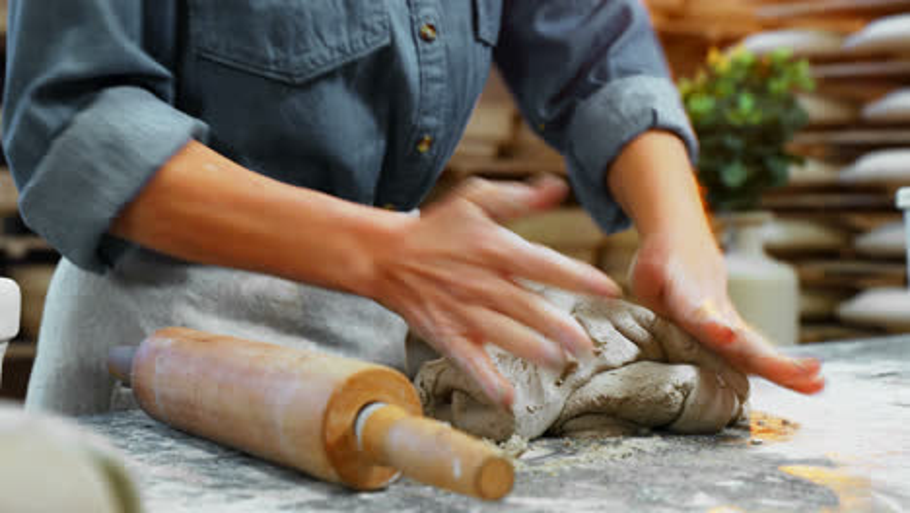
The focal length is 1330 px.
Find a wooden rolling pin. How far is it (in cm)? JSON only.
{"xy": [306, 410], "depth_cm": 87.3}
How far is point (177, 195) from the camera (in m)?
1.01
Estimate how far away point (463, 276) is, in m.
0.95
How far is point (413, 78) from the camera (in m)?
1.25
